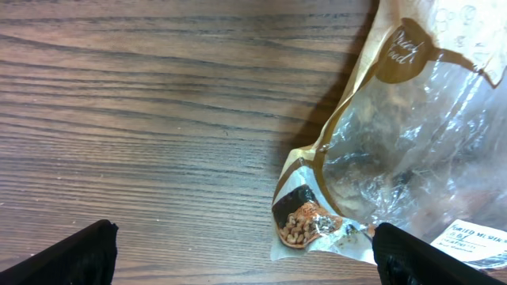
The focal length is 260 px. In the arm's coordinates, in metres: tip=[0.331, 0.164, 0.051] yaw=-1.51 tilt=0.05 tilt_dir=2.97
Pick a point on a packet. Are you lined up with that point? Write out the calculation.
Packet: pixel (402, 166)
Where the gripper would land: (252, 156)
Error right in the picture ≈ 0.060 m
Error up in the picture ≈ 0.018 m (measured parallel to the ground, though from here the point appears below the landing spot)
Picture right, in the arm's axes = (cos(yaw), sin(yaw)) = (cos(-1.51), sin(-1.51)) = (0.061, -0.998)
Picture up, in the arm's axes = (-sin(yaw), cos(yaw)) = (0.998, 0.061)
Move = error right × picture right + error up × picture up = 0.060 × (0.061, -0.998) + 0.018 × (0.998, 0.061) = (0.022, -0.059) m
New position = tip + move = (0.331, 0.164) + (0.022, -0.059) = (0.353, 0.105) m
Distance to move = √(0.022² + (-0.059)²) = 0.063 m
Lined up (within 0.02 m)? 0.063 ≥ 0.02, so no
